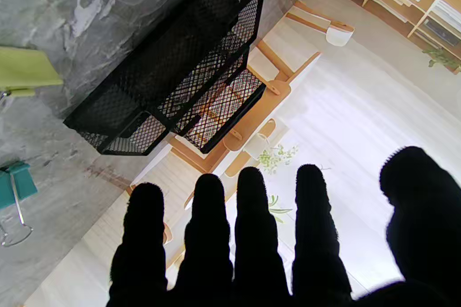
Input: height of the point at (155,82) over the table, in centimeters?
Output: 2.5 centimeters.
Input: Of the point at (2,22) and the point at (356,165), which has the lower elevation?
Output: The point at (2,22).
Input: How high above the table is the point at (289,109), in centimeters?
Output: 14.0 centimeters.
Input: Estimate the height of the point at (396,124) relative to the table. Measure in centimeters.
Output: 31.0 centimeters.
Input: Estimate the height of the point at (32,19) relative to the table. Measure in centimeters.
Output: 0.0 centimeters.
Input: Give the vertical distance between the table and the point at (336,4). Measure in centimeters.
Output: 6.5 centimeters.
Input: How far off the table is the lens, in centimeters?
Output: 12.6 centimeters.
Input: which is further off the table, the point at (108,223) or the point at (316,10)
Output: The point at (316,10).
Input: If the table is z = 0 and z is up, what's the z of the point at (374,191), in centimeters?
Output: 35.7 centimeters.
